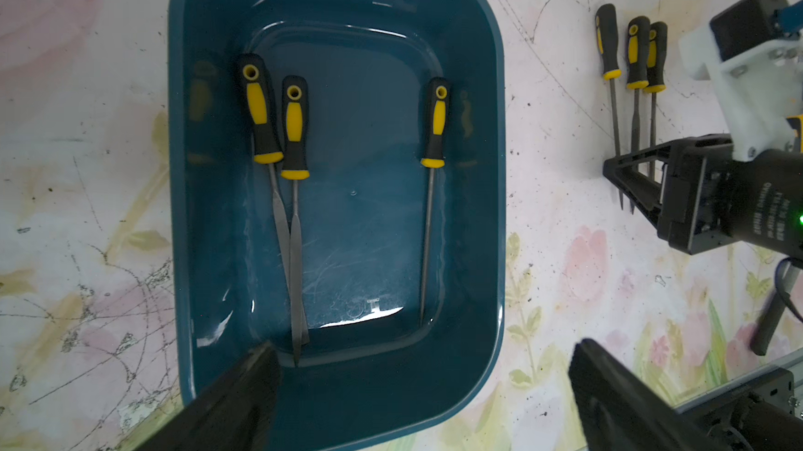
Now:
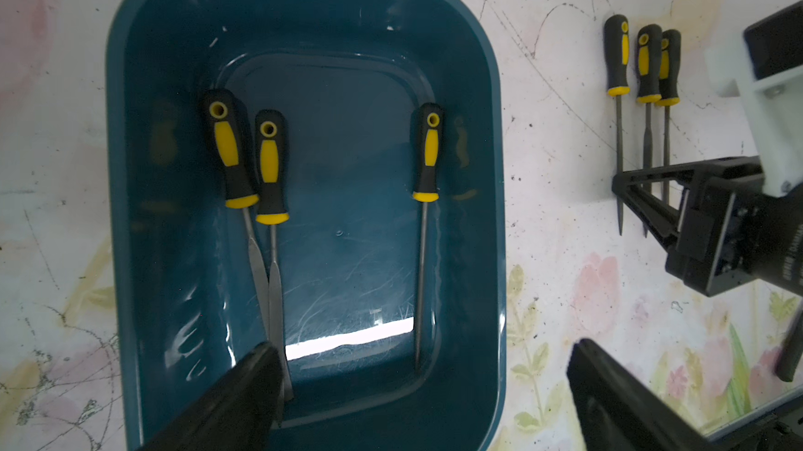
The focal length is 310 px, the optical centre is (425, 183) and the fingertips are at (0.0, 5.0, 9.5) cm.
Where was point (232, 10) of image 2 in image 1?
out of view
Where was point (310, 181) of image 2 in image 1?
[328, 144]
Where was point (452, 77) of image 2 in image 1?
[459, 54]
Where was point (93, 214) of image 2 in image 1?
[133, 164]
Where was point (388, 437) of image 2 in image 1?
[395, 378]
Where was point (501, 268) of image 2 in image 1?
[501, 233]
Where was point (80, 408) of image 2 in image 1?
[118, 340]
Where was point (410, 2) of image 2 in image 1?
out of view
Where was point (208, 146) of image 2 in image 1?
[241, 105]
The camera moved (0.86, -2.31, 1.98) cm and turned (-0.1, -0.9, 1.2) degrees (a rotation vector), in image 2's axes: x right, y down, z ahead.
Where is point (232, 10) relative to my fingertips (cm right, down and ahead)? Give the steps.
Match in image 1: out of view, so can't triangulate
Depth by eye ≈ 15.2 cm
Right of the camera ≈ -9.4 cm
Down from the camera ≈ -8.0 cm
Offset = (right, down, depth) − fingertips = (-9.4, -8.0, 15.2) − (0.0, 5.0, 9.5) = (-9.4, -13.0, 5.7) cm
If I closed now, would that point be between the fingertips? no
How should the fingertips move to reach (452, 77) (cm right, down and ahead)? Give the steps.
Match in image 1: (459, 54)
Lens distortion: small, but non-square pixels can throw off triangulation
Depth by eye ≈ 19.1 cm
Right of the camera ≈ 1.7 cm
Down from the camera ≈ -6.1 cm
Offset = (right, down, depth) − fingertips = (1.7, -6.1, 19.1) − (0.0, 5.0, 9.5) = (1.7, -11.1, 9.6) cm
If I closed now, would that point be between the fingertips? no
